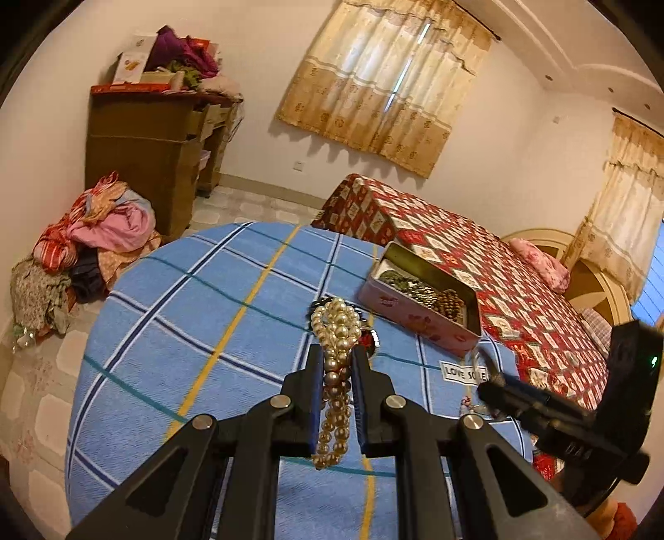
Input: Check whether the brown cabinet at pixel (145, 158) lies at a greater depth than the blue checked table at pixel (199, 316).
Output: yes
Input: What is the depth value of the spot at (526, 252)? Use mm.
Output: About 1611 millimetres.
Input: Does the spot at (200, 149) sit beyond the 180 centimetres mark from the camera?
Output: no
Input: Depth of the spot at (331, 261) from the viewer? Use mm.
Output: 428 millimetres from the camera.
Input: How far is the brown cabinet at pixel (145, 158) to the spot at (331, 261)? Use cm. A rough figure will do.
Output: Looks like 101 centimetres.
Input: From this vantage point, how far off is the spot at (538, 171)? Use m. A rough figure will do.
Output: Roughly 1.86 metres.
